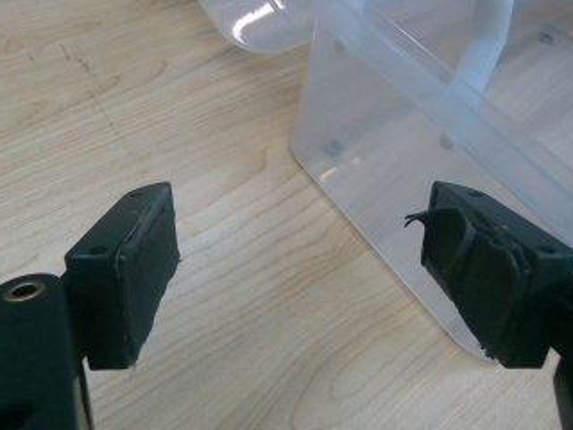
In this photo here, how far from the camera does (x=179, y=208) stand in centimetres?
20.5

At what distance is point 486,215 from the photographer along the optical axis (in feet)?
0.280

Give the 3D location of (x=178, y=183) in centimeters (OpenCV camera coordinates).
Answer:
(-6.0, -1.7, 21.3)

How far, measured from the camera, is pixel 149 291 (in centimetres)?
8.3

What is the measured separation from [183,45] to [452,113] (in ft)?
0.679

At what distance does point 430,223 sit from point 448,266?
0.013 m

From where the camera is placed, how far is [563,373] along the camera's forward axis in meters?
0.070

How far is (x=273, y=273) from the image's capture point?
195 millimetres

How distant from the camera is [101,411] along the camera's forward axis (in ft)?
0.502

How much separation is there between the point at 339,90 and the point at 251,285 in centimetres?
10.1

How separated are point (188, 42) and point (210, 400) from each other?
0.761 feet

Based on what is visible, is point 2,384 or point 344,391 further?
point 344,391

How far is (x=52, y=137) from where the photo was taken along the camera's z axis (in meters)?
0.214

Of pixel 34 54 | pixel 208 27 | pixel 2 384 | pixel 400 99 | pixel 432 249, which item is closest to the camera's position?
pixel 2 384

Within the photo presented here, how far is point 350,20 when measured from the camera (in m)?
0.147

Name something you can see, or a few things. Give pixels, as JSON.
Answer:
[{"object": "clear plastic box", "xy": [446, 115]}]

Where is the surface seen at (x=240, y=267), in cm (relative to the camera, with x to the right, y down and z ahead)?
(-2.3, 2.6, 19.4)

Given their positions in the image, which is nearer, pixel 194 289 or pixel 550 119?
pixel 194 289
